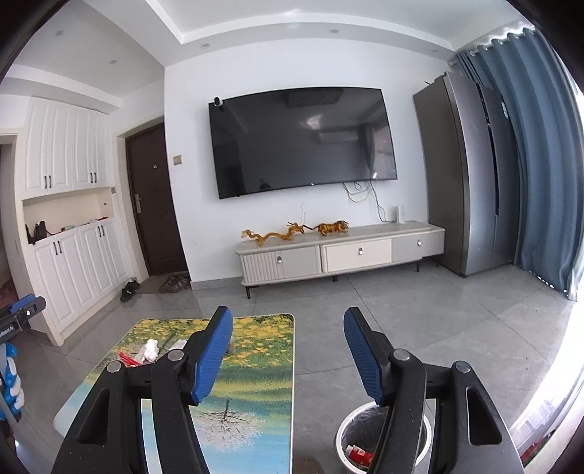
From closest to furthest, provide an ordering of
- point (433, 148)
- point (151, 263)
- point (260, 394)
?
1. point (260, 394)
2. point (433, 148)
3. point (151, 263)

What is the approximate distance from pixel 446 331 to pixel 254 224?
166.0 centimetres

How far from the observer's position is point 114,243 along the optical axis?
2.171 meters

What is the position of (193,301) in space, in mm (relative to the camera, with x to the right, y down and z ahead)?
(-850, 423, 1857)

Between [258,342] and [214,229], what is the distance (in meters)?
1.565

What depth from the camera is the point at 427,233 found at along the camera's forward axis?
167.8 cm

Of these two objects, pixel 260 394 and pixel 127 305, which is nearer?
pixel 260 394

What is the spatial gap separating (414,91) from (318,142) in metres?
1.276

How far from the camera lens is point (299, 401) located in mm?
791

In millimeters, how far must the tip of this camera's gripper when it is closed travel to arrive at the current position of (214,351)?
53

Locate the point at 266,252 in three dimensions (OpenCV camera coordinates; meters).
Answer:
(-0.159, -0.014, 1.676)

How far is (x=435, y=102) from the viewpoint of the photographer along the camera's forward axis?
129.9 cm

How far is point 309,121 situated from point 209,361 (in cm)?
193.6

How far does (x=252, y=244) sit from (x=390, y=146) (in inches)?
58.62

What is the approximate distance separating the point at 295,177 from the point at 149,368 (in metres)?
1.827

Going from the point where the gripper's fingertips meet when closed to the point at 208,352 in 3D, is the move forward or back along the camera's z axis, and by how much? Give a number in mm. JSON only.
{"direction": "back", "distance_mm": 48}

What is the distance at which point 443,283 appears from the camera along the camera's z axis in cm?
150.5

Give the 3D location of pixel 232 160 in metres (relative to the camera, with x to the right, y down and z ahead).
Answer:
(-0.457, -0.766, 1.700)

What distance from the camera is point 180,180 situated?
1.808 meters

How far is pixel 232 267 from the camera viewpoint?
6.675 feet

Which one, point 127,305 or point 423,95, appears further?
point 127,305

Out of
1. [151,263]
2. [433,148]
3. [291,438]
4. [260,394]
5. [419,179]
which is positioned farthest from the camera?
[151,263]

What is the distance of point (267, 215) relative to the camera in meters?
1.895

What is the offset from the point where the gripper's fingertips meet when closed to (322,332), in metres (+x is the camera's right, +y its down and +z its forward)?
(0.197, 0.424, 1.124)

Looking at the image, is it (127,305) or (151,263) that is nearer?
(127,305)

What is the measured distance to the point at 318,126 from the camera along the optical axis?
5.388 feet

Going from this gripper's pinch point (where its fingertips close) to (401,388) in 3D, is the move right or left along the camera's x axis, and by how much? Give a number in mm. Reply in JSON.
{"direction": "right", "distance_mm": 37}
